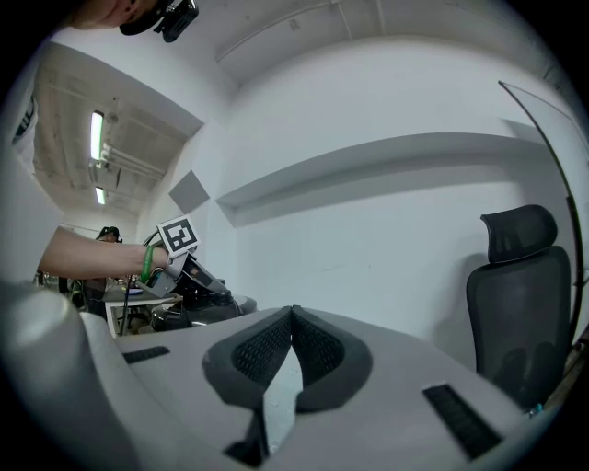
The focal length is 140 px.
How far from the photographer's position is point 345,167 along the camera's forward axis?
54.7 centimetres

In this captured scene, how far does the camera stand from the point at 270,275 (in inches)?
27.01

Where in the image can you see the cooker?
(199, 312)

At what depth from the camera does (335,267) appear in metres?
0.554

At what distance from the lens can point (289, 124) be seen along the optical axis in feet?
1.861

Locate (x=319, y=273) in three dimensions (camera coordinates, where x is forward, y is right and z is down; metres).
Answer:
(0.579, 0.111, 0.157)

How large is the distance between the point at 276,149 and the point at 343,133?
0.984 ft

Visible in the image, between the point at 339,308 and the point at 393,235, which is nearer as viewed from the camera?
the point at 393,235

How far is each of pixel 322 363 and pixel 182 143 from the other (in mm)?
2951

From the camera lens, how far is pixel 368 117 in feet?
1.314

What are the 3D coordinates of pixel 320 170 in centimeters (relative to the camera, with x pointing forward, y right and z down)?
(56.7, 11.7, -29.1)

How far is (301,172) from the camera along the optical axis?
57.2 centimetres

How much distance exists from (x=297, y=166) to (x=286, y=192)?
18.4cm

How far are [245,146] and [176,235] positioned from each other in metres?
0.709

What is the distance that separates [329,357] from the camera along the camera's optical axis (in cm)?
6.4

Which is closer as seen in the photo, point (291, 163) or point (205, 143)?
point (291, 163)

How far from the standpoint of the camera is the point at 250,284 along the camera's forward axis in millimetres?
733

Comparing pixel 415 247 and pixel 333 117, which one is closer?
pixel 415 247
